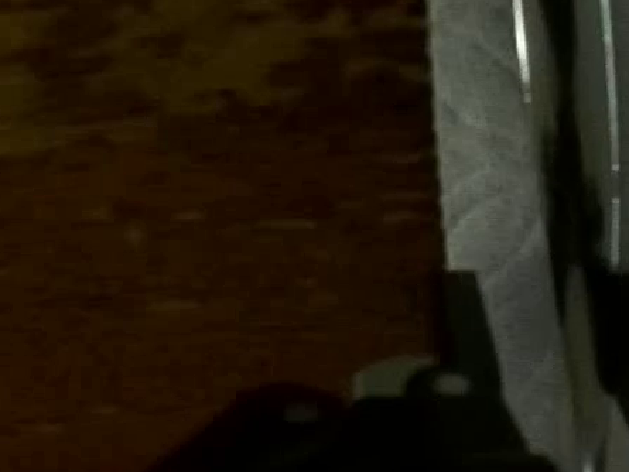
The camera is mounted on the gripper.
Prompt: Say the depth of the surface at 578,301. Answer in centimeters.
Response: About 17.2 centimeters.

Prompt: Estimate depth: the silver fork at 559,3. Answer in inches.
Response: About 6.1 inches.

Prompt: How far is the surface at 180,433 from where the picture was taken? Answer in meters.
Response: About 0.189 meters.

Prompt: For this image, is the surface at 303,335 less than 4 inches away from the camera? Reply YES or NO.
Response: NO.

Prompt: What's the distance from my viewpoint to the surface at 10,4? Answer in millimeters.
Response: About 159 millimeters.

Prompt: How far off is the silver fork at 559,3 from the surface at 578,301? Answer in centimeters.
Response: About 5.0 centimeters.

